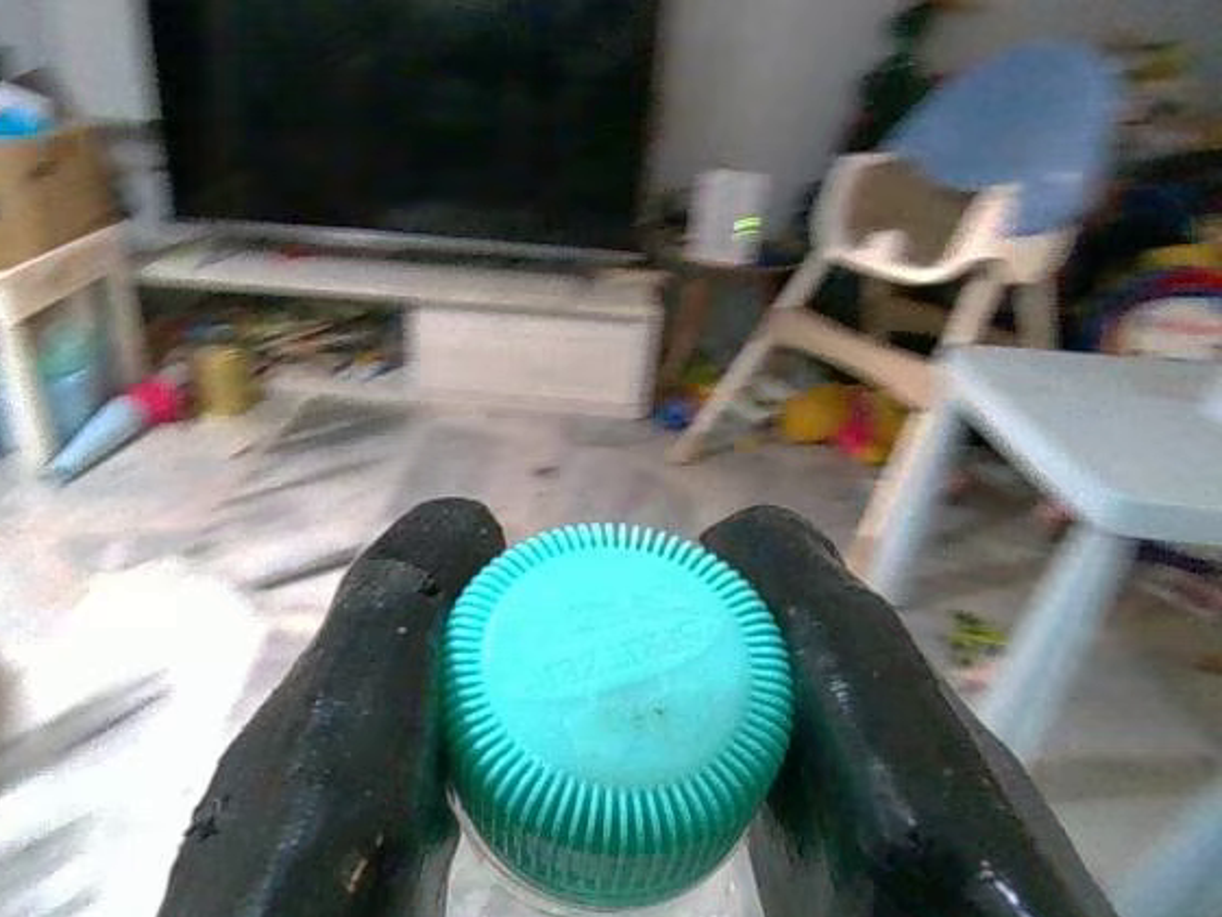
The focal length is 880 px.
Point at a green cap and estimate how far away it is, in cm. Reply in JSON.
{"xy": [619, 676], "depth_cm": 7.0}
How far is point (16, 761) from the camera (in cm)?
111.4
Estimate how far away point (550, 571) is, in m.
0.078
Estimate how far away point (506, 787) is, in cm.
6.7
